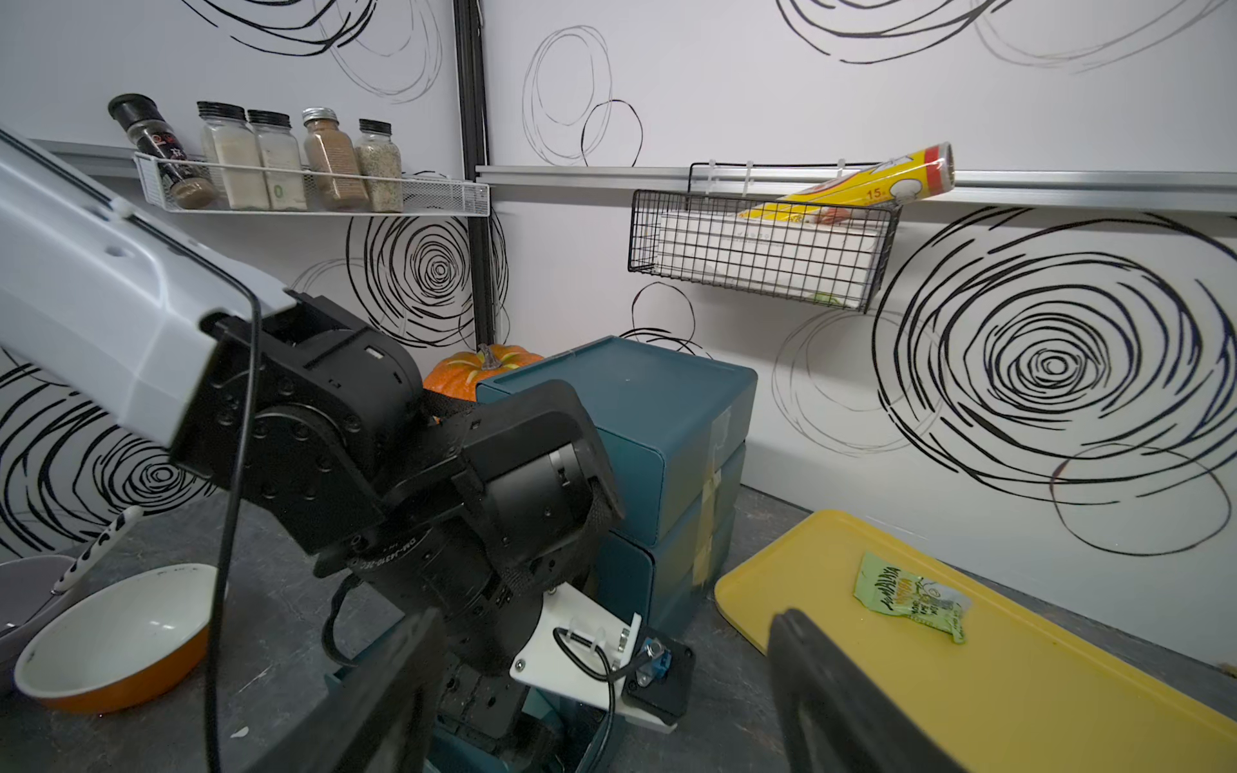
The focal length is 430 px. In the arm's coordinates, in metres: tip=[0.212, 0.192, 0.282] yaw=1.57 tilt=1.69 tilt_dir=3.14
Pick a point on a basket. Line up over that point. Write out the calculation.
Basket: pixel (814, 256)
Where the gripper would land: below the picture
Error right in the picture ≈ 0.196 m
Error up in the picture ≈ 0.351 m
Picture right, in the arm's axes = (cos(yaw), sin(yaw)) = (cos(1.57), sin(1.57)) = (0.001, 1.000)
Picture up, in the arm's axes = (-sin(yaw), cos(yaw)) = (-1.000, 0.001)
Move = error right · picture right + error up · picture up = 0.196 · (0.001, 1.000) + 0.351 · (-1.000, 0.001) = (-0.351, 0.196) m
Target = tip + move = (0.212, 0.192) + (-0.351, 0.196) = (-0.139, 0.388) m
Length of the move = √((-0.351)² + 0.196²) = 0.402 m
Lined up already (within 0.02 m)? 0.402 ≥ 0.02, so no
